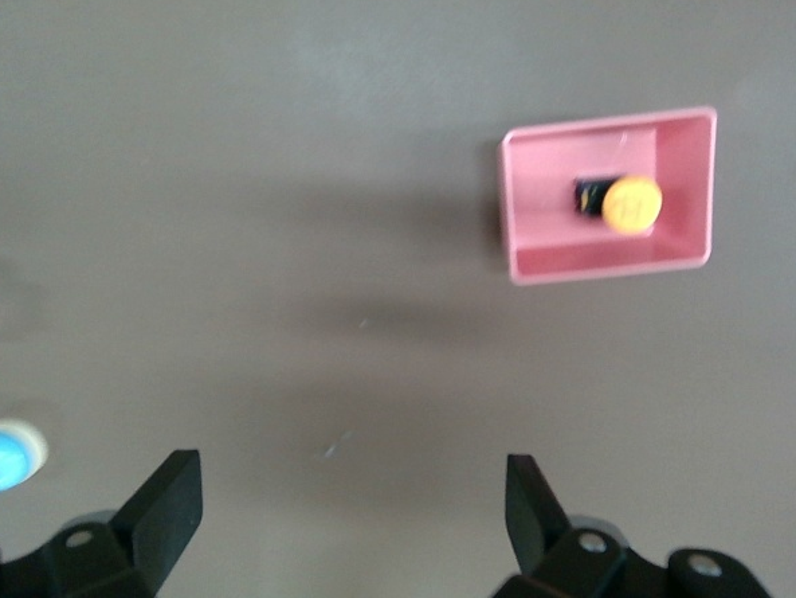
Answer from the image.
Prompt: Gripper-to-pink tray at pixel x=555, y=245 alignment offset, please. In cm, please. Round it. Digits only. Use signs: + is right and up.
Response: [15, 5]

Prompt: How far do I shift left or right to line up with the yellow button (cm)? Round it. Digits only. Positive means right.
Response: 18

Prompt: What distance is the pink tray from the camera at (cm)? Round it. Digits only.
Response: 44

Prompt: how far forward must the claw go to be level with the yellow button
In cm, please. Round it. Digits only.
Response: 20

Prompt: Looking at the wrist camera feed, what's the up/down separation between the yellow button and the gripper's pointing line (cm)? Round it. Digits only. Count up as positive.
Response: 9

